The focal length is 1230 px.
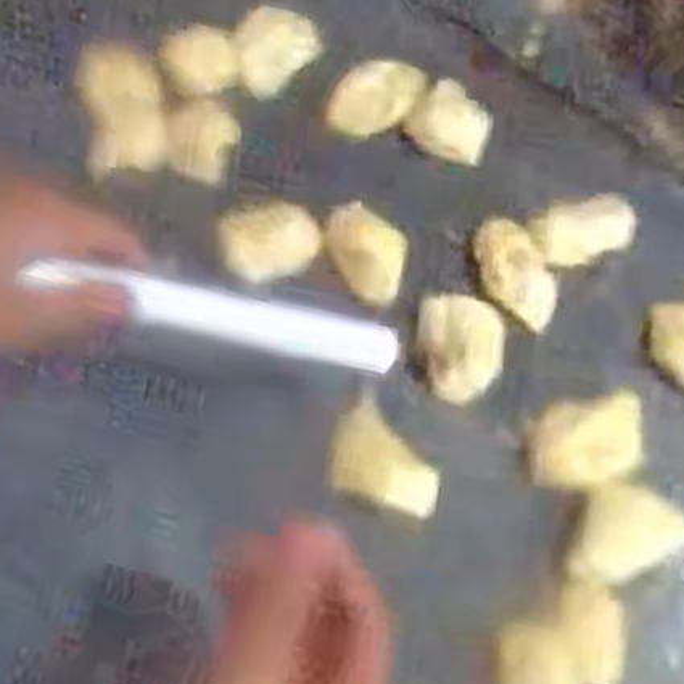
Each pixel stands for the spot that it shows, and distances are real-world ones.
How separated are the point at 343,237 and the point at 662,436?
7.66 inches

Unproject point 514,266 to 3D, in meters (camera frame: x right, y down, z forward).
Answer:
(0.090, -0.040, 0.651)

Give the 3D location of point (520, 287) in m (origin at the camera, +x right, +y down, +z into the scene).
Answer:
(0.094, -0.029, 0.653)

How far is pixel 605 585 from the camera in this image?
0.600m

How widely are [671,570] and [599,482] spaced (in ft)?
0.170

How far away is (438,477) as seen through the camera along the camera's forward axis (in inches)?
24.72

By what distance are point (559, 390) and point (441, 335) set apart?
0.067 metres

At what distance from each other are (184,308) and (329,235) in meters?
0.142

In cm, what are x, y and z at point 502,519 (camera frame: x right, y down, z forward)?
(7.9, 8.7, 62.2)

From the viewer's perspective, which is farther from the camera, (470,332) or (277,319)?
(470,332)

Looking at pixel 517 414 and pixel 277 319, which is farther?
pixel 517 414

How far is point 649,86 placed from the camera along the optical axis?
0.685 m

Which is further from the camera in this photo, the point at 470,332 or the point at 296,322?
the point at 470,332

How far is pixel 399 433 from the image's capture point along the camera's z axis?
2.123ft

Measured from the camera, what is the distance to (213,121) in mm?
694

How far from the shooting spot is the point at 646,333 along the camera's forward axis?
64.8 cm

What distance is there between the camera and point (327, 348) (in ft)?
1.897

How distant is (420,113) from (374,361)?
0.168m

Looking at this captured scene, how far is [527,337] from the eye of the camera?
0.654 meters

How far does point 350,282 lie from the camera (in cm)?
67.9

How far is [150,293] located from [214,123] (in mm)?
181
